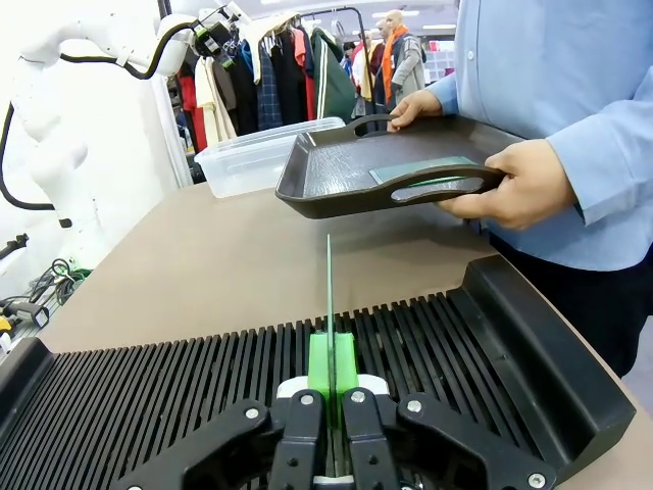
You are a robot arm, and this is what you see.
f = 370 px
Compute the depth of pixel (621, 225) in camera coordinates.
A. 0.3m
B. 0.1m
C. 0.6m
A.
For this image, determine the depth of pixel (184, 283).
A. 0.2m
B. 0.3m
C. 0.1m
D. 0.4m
D.
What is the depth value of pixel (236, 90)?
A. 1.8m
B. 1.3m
A.
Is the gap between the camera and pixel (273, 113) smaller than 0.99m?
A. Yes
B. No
B.
